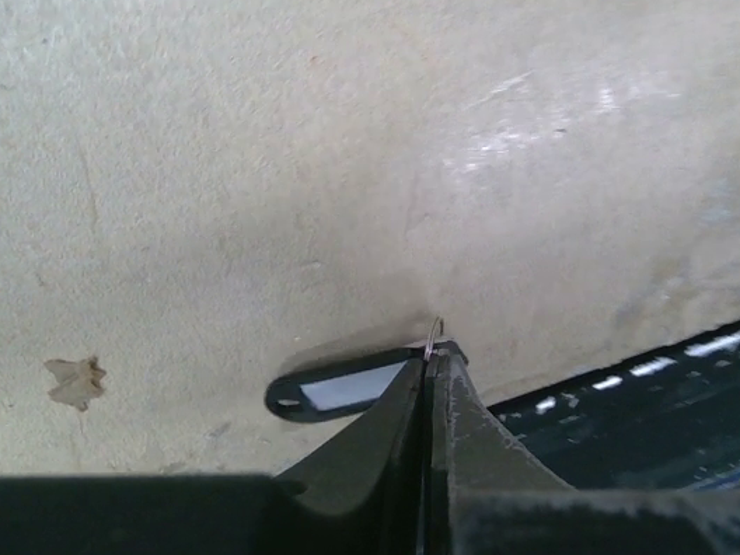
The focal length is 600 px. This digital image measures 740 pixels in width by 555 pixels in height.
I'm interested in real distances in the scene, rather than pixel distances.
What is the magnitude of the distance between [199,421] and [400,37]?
11.4cm

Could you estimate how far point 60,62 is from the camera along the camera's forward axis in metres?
0.131

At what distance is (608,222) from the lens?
15.4 centimetres

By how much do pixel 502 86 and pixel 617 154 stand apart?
0.036 meters

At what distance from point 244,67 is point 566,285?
3.87 inches

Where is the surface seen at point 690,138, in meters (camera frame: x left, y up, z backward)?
(-0.083, 0.036, -0.144)

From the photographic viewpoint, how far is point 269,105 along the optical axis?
137mm

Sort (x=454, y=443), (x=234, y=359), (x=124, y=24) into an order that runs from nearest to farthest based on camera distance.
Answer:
(x=454, y=443)
(x=124, y=24)
(x=234, y=359)

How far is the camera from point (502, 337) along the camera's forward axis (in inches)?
6.65

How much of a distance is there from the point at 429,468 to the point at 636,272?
10.7cm

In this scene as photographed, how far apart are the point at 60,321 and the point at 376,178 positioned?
84 millimetres

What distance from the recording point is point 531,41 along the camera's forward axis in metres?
0.132

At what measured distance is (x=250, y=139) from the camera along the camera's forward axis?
140mm

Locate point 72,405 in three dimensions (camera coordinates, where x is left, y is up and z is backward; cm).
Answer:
(7.5, -3.3, -16.9)

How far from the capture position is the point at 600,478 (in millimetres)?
195

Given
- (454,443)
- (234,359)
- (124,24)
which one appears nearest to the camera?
(454,443)

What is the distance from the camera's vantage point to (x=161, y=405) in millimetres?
172

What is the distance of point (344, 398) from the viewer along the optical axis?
0.569ft

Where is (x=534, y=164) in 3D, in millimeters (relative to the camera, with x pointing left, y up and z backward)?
(-41, 28, -146)

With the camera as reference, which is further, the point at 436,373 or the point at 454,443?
the point at 436,373

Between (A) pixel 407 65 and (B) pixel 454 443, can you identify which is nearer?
(B) pixel 454 443

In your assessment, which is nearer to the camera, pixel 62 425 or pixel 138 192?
pixel 138 192

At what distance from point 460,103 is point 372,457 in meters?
0.086
